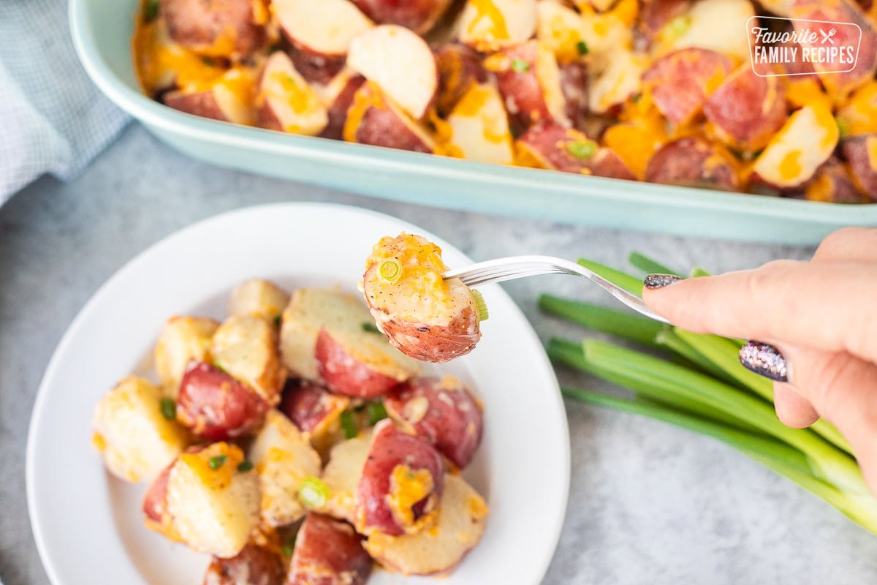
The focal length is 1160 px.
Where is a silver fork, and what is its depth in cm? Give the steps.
Location: (543, 268)
Opposite edges: (446, 272), (667, 321)
Apparent span = sqrt((667 - 446)^2 + (321 - 272)^2) = 226 px
True span: about 7.4 cm
Depth = focal length * true span / apparent span = 1160 * 7.4 / 226 = 38.0 cm
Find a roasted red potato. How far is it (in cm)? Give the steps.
Location: (338, 343)
Opposite edges: (284, 311), (402, 382)
Apparent span = sqrt((402 - 284)^2 + (382 - 311)^2) = 138 px
True span: about 5.4 cm
Depth = focal length * true span / apparent span = 1160 * 5.4 / 138 = 45.4 cm
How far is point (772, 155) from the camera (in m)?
0.459
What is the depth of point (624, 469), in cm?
48.6
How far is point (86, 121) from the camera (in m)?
0.517
